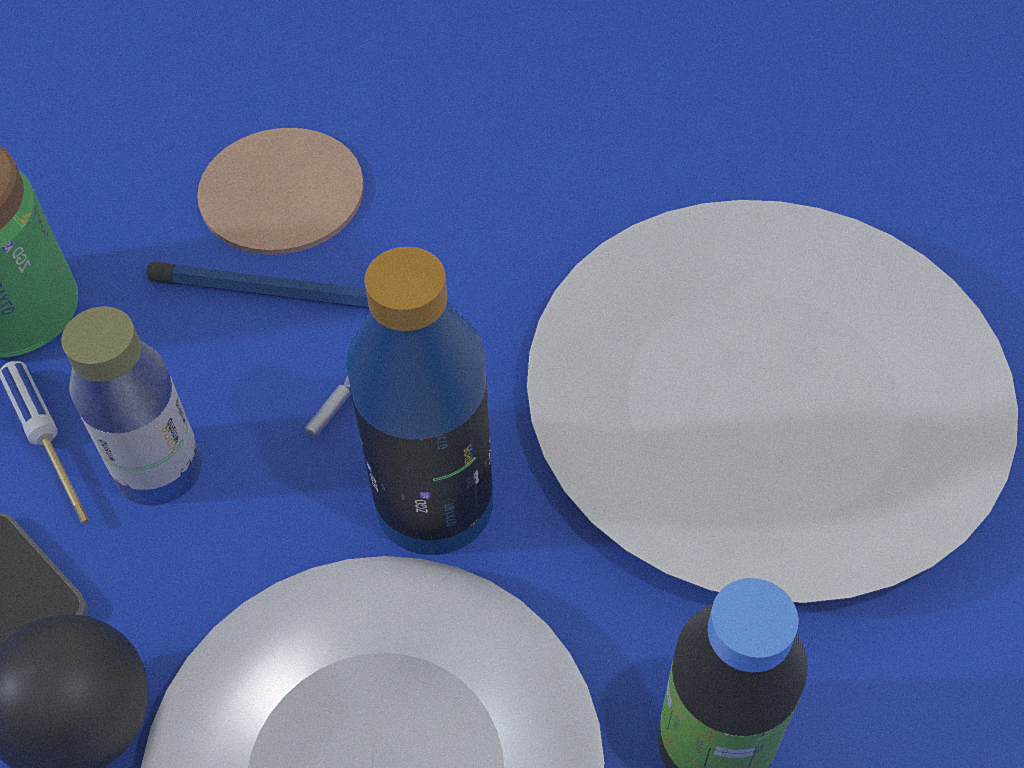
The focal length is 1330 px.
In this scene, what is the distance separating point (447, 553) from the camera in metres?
0.617

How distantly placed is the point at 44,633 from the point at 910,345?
428 mm

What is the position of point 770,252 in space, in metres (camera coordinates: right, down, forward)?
(0.136, -0.069, 0.701)

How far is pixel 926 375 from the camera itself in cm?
65.9

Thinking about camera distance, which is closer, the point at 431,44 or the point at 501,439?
the point at 501,439

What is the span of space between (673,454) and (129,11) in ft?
1.512

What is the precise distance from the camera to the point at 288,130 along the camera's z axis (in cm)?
77.0

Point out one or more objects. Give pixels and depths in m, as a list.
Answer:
- bottle (734, 680): 0.470 m
- plate (772, 399): 0.658 m

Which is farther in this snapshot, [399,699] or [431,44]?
[431,44]

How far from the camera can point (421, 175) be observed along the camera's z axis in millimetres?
753

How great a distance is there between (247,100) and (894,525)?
44.5cm

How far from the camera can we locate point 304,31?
82.4 cm

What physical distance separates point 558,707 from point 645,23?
0.450 metres

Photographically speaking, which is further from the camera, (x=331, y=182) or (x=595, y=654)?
(x=331, y=182)

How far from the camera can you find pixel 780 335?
0.680 meters

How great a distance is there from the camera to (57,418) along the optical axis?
664mm

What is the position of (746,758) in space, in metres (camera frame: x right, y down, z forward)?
(0.090, 0.144, 0.511)

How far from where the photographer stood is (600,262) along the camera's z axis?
689 mm
